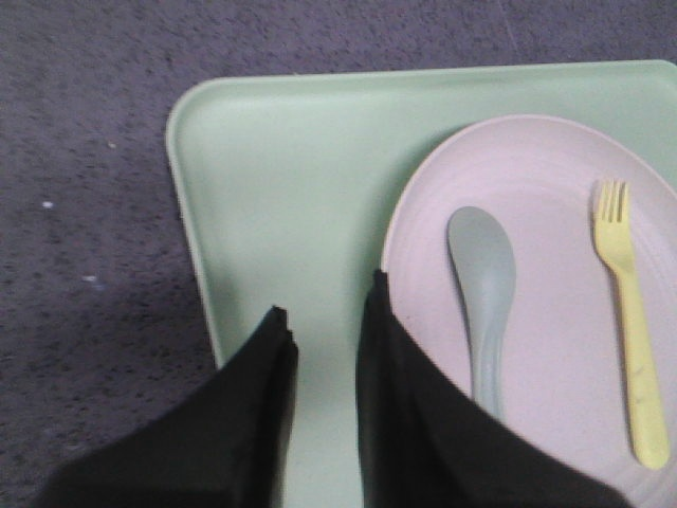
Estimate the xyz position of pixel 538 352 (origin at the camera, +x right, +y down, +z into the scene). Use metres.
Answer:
(0.105, 0.064, 0.273)

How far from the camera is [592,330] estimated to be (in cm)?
29.2

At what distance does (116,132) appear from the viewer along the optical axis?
23.2 cm

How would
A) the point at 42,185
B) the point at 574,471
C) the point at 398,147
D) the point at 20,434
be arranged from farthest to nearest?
the point at 398,147 → the point at 42,185 → the point at 20,434 → the point at 574,471

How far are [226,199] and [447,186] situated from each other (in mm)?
112

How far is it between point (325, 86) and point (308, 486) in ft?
0.615

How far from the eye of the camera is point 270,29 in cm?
27.4

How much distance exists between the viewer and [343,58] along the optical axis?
286 mm

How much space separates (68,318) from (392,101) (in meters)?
0.190

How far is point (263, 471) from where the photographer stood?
3.20 inches

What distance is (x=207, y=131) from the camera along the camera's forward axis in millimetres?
243

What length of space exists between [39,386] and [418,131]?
0.700 feet

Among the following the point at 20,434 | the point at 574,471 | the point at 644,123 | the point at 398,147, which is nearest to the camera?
the point at 574,471

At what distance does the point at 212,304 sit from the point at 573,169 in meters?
0.220

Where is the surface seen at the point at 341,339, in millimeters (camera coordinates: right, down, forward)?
(1, 50, 240)

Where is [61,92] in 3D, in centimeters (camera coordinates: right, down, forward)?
(-12.1, -6.0, 22.9)

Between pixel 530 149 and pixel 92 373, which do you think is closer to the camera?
pixel 92 373

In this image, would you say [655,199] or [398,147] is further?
[655,199]

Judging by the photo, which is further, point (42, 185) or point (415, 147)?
point (415, 147)

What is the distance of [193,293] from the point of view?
0.738 ft

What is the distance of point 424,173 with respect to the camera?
245mm

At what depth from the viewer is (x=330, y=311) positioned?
24.2cm

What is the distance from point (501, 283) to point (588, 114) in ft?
0.495
